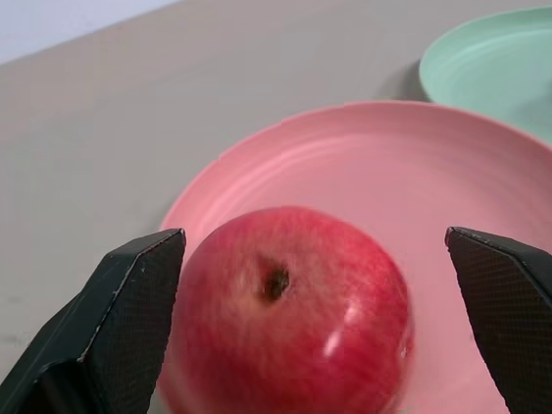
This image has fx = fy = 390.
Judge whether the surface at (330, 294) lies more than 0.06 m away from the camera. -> Yes.
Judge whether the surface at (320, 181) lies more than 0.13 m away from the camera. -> Yes.
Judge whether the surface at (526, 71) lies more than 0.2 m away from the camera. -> Yes.
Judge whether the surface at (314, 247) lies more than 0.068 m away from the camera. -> Yes.
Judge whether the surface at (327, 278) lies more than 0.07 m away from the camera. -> Yes.
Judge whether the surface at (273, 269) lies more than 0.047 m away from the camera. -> Yes.
